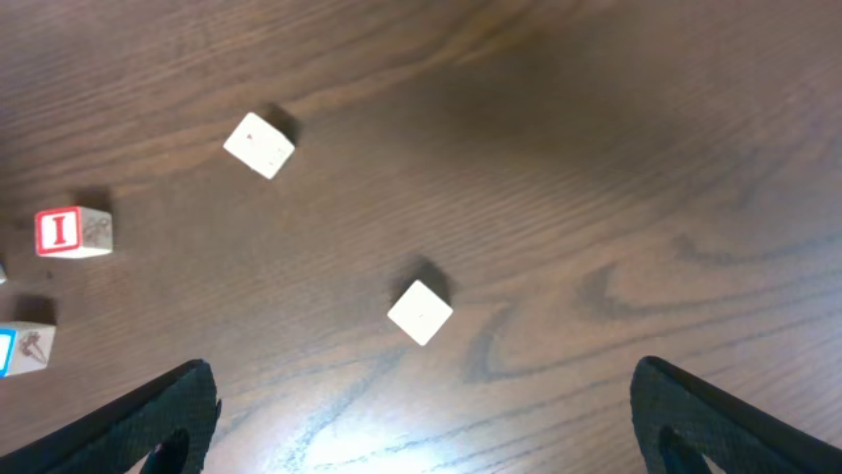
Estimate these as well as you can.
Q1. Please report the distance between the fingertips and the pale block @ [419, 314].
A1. That's about 6.9 in.

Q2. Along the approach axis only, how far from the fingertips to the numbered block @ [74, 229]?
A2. Approximately 7.3 in.

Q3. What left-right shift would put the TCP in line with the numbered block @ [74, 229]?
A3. For the numbered block @ [74, 229]: 9.0 in to the left.

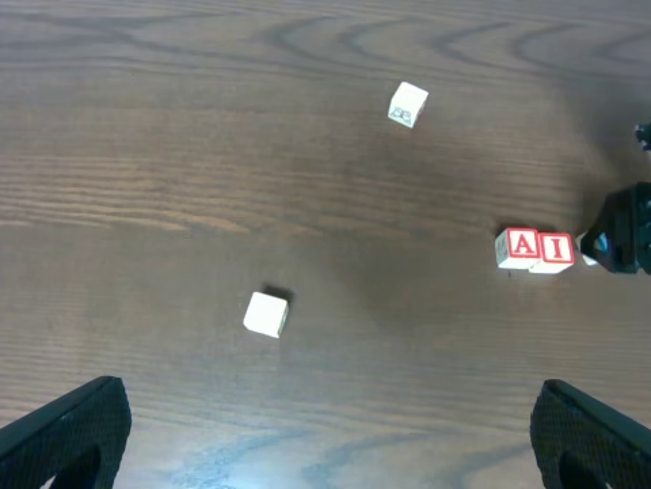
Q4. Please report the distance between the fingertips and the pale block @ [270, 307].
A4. That's about 11.6 in.

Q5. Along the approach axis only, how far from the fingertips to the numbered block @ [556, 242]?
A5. Approximately 11.6 in.

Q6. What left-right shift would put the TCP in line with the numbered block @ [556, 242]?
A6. For the numbered block @ [556, 242]: 8.4 in to the right.

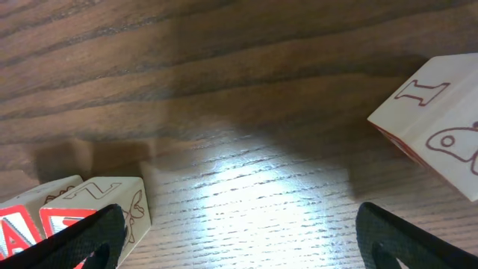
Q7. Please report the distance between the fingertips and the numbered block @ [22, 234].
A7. That's about 3.6 in.

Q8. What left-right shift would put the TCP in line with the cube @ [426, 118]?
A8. For the cube @ [426, 118]: 2.0 in to the right.

